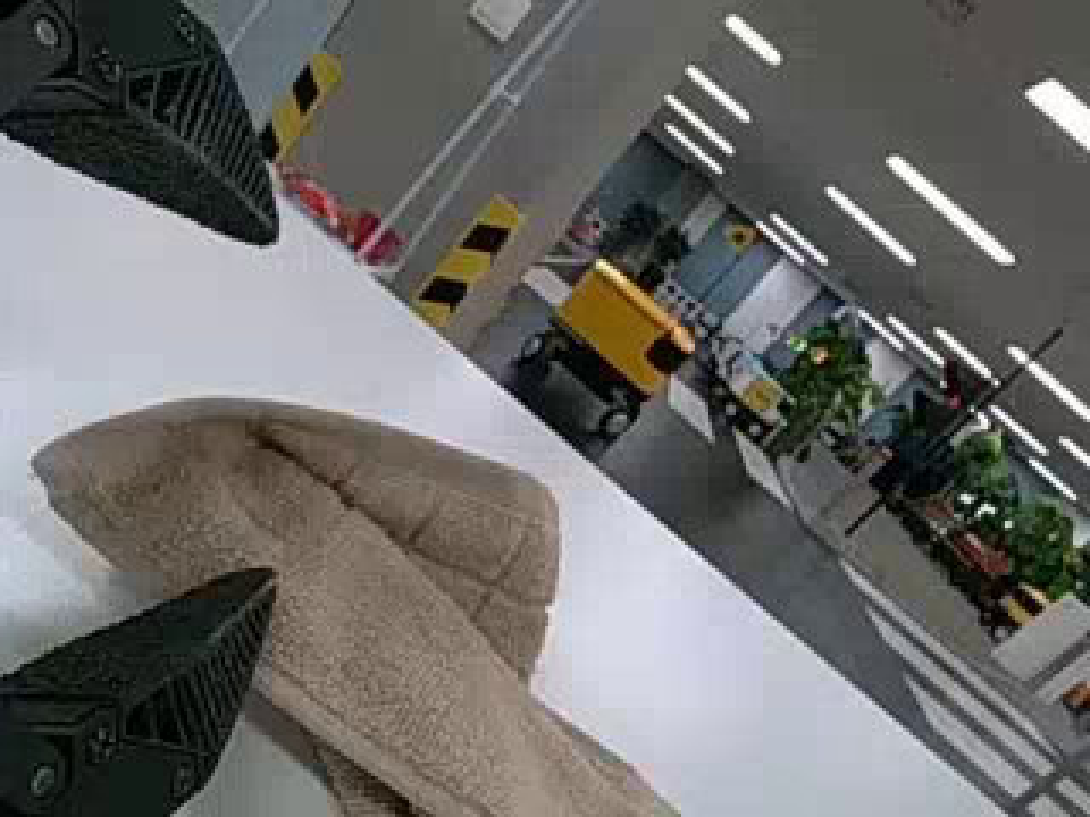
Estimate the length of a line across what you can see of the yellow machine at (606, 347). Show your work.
Real size ≈ 70.7 cm
Edges: (560, 306), (656, 393)
Size in pixels = √((656 - 560)² + (393 - 306)²) = 130 px
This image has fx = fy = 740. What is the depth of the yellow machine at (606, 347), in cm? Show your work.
Depth = focal length · real size / size in pixels = 740 · 70.7 / 130 = 402.4 cm
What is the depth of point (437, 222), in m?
1.981
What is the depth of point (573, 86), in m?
1.884
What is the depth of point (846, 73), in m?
5.025
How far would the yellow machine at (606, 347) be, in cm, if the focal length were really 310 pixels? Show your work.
Depth = focal length · real size / size in pixels = 310 · 70.7 / 130 = 168.6 cm
